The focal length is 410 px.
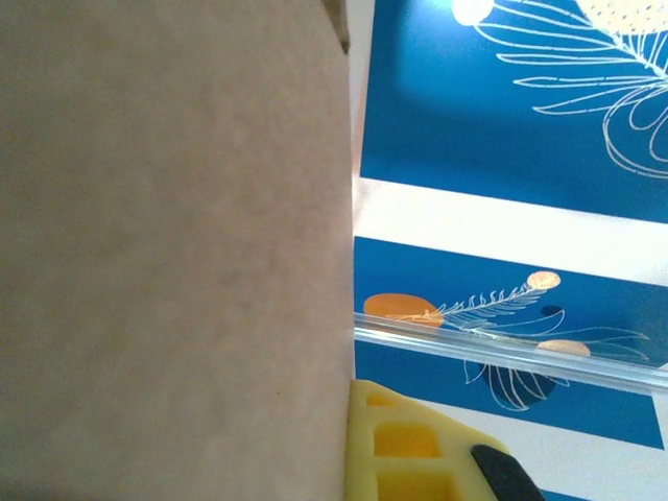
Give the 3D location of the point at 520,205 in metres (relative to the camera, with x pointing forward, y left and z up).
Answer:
(0.539, -0.245, 0.059)

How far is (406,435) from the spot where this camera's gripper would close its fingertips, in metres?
0.025

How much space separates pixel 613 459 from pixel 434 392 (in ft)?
1.071

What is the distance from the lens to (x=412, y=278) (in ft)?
2.352

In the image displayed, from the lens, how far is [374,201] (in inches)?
23.15

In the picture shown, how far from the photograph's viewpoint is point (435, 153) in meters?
0.503

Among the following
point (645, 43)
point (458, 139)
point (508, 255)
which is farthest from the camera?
point (508, 255)

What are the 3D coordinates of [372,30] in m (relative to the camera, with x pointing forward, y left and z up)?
(0.402, -0.037, 0.216)

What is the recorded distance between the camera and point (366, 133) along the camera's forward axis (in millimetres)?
497

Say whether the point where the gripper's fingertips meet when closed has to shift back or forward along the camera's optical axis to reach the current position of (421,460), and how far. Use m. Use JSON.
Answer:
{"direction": "back", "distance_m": 0.034}

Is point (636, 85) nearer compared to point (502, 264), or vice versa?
point (636, 85)

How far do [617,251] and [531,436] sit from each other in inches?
15.36

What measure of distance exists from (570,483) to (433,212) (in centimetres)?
54.7

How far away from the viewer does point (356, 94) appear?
1.509 ft

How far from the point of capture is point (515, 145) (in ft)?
1.548

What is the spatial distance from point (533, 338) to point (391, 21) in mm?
657

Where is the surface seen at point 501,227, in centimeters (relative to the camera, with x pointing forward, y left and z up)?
(57.6, -23.5, 3.2)

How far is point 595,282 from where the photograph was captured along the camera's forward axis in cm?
63.1

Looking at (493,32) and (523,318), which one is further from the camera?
(523,318)

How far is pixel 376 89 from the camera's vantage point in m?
0.450

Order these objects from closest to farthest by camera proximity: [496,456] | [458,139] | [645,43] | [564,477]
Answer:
[496,456], [645,43], [458,139], [564,477]

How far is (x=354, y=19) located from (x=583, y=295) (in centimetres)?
55.7

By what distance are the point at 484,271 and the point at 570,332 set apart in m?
0.242

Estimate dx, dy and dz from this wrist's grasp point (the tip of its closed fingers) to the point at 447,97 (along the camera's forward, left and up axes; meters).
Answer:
(0.349, -0.120, 0.200)

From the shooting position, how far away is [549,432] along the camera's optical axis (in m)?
0.756

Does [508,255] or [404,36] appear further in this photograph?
[508,255]

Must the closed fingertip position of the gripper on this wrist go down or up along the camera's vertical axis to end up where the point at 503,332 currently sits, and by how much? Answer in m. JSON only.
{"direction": "down", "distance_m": 0.127}
